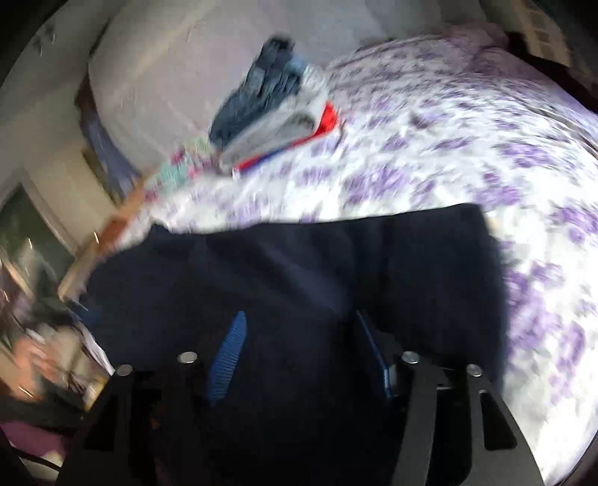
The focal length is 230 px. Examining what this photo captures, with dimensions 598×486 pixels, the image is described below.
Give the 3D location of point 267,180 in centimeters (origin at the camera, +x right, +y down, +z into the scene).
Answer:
(-4.3, -10.0, 29.5)

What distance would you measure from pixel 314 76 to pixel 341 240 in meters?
0.38

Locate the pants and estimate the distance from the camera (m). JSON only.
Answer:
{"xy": [299, 268], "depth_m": 0.147}

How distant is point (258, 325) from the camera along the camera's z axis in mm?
129

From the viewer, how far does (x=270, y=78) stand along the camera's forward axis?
0.936ft

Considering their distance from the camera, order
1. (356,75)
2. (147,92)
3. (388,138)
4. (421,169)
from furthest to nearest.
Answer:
(147,92) > (356,75) > (388,138) > (421,169)

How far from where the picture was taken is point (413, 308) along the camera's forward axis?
102 millimetres

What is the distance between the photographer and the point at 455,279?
0.10m

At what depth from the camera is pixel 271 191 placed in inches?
10.45

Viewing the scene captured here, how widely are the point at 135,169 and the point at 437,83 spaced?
155.8cm

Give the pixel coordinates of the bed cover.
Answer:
[486,157]

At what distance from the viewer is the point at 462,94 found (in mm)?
238

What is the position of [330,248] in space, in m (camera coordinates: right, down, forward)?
(0.020, -0.004, 0.151)

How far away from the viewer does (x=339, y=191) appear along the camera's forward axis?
0.659ft

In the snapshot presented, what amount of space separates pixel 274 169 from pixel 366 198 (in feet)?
0.59

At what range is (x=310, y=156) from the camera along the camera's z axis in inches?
11.20

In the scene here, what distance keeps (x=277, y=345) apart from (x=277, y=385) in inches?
0.90

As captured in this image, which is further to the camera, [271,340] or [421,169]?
[421,169]

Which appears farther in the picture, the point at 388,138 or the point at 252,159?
the point at 252,159
